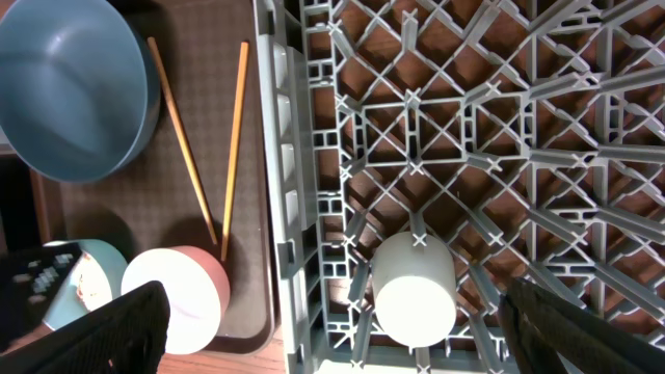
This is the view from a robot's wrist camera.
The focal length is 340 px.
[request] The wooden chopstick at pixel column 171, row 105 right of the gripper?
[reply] no
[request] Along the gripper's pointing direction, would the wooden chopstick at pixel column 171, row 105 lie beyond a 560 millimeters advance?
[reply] no
